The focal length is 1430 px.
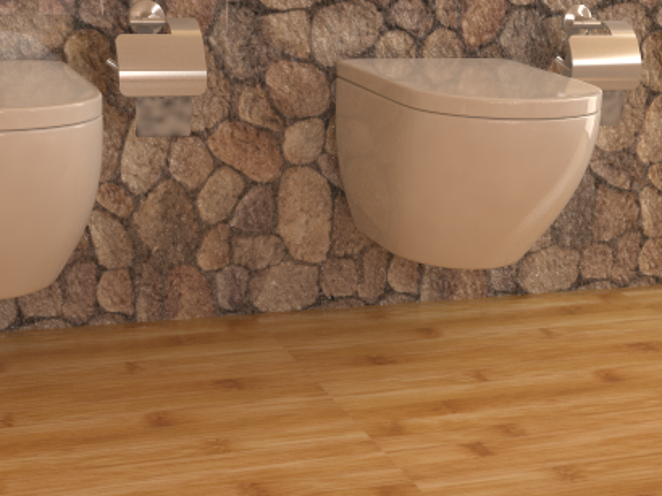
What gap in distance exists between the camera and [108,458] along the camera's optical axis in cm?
217

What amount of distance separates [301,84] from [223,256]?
362 millimetres

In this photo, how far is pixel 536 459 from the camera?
86.9 inches

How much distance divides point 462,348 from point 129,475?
0.84 m

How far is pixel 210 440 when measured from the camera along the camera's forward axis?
225 cm

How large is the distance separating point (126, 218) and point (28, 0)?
43 centimetres

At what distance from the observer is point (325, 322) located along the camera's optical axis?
286 cm

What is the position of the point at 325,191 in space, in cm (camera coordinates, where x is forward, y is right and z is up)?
(285, -1, 11)

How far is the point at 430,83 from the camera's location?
8.26 ft

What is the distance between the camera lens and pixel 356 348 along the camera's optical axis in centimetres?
271

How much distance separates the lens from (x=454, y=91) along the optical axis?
244cm

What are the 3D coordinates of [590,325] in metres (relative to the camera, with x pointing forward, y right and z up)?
(2.89, 0.53, -0.16)

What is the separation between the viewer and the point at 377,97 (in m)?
2.59

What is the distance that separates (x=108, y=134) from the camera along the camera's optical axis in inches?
106

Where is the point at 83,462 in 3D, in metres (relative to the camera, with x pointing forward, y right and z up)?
(2.15, -0.37, -0.32)

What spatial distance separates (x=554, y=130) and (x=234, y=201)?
0.69 meters
